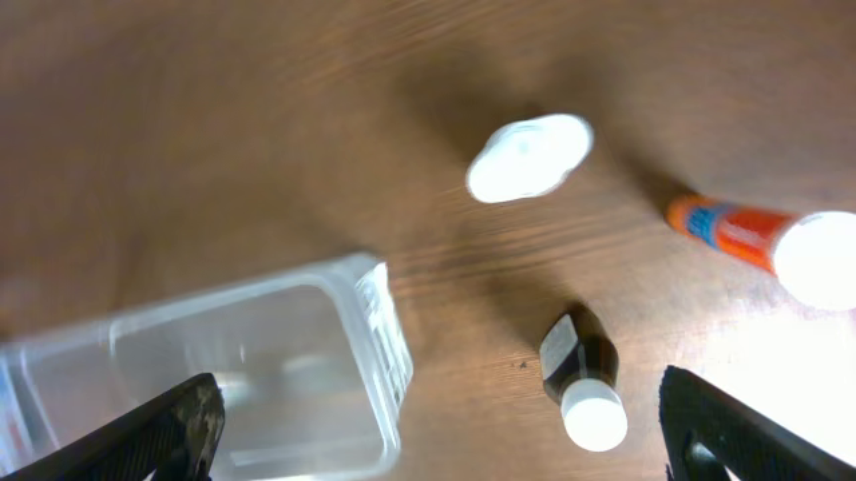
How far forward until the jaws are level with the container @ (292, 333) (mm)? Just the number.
231
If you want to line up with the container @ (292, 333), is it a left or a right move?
left
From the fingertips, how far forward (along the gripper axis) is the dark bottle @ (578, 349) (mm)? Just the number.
135
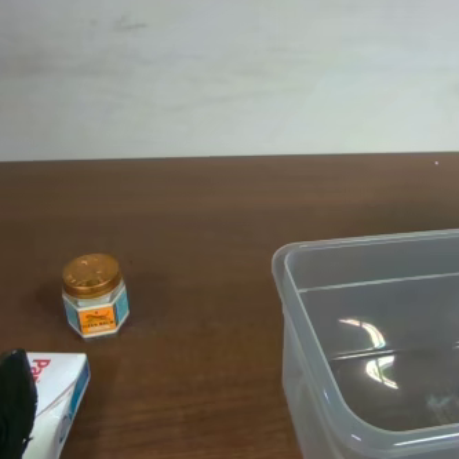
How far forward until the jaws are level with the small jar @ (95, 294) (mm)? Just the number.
178
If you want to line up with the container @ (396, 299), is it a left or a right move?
right
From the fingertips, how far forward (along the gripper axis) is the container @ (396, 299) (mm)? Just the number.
170
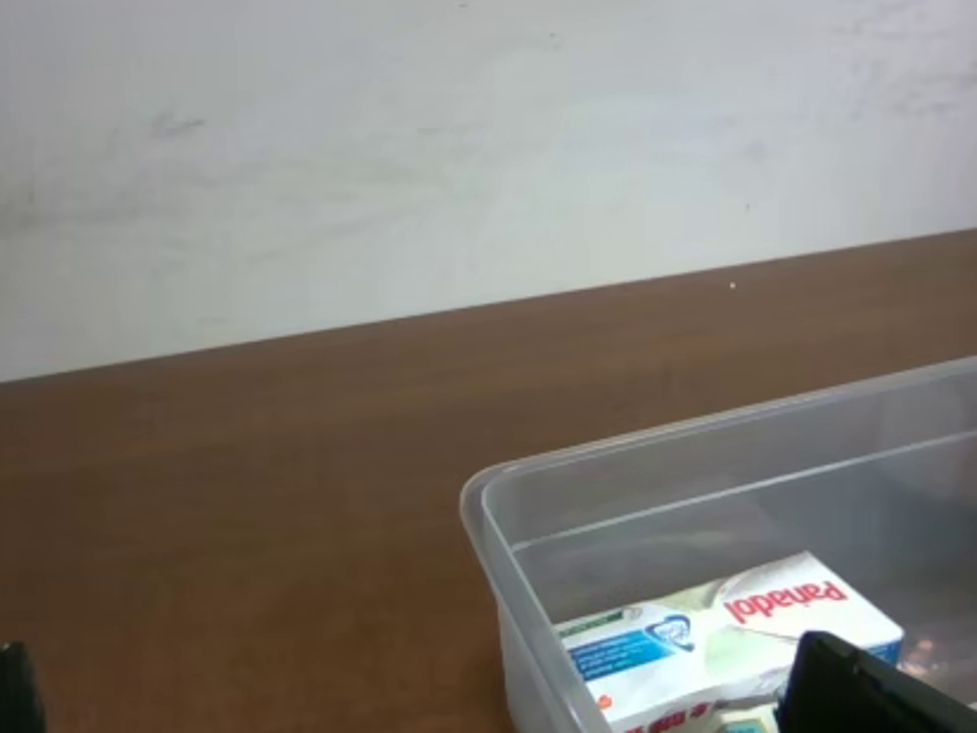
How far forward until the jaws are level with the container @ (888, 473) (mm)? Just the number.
193
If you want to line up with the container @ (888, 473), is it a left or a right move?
right
